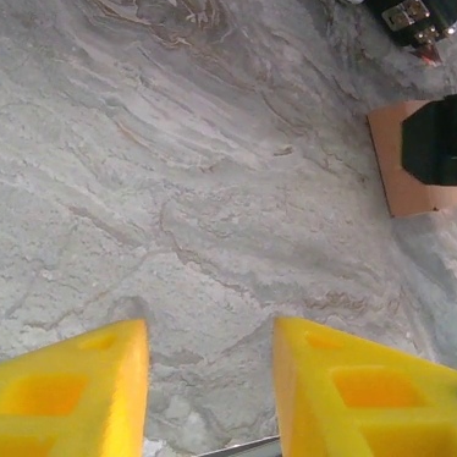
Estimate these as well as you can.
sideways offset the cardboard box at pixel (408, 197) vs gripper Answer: 18.4 centimetres to the right
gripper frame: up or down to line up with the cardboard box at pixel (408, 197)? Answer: down
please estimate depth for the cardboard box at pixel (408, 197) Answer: roughly 43.5 centimetres
